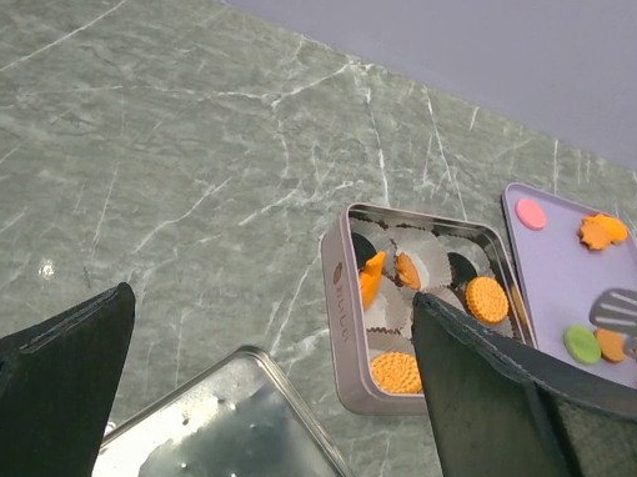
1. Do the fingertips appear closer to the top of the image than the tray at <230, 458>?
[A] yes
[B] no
A
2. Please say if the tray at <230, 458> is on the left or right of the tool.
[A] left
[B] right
A
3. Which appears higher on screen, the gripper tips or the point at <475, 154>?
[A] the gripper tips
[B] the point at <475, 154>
B
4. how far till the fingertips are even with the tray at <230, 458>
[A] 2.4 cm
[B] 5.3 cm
A
